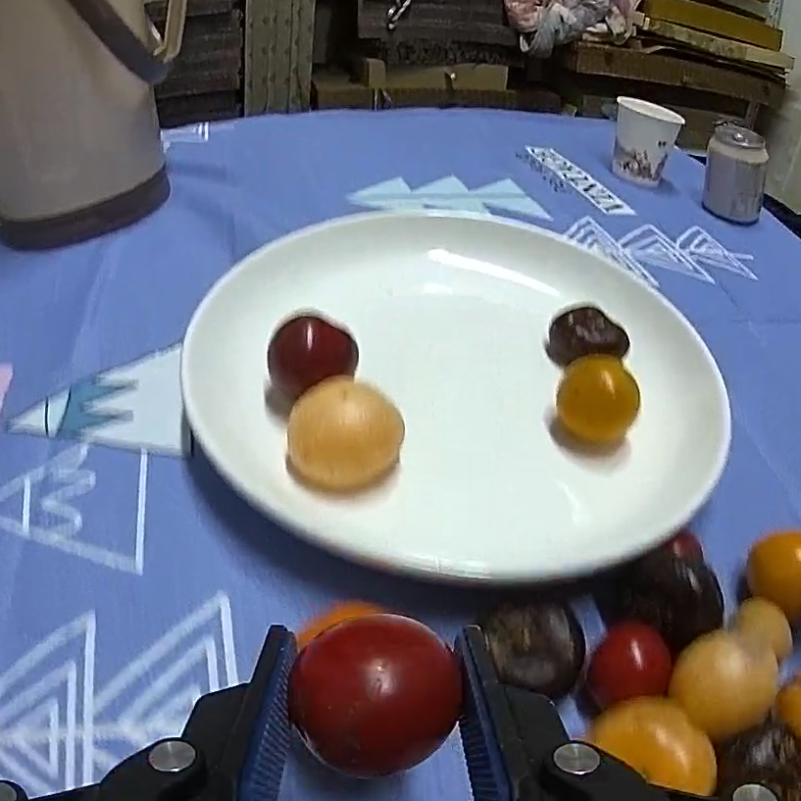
Which is closer: the white plate, the tan round fruit seen at column 343, row 427? Reply in plain English. That's the tan round fruit.
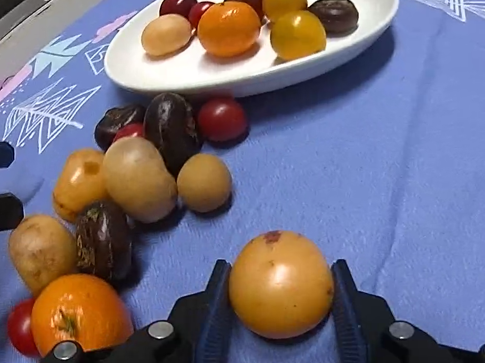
Which is closer: the small red tomato seen at column 221, row 120, the smooth orange fruit seen at column 280, row 276? Reply in plain English. That's the smooth orange fruit.
